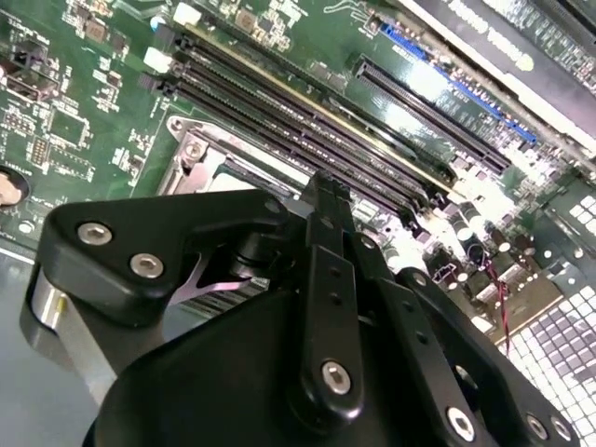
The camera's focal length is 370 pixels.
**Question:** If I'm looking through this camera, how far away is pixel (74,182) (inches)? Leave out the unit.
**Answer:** 8

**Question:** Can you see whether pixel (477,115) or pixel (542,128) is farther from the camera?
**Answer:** pixel (477,115)

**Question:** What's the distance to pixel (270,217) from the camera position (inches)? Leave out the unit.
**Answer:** 4

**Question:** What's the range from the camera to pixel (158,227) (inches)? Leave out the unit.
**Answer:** 3

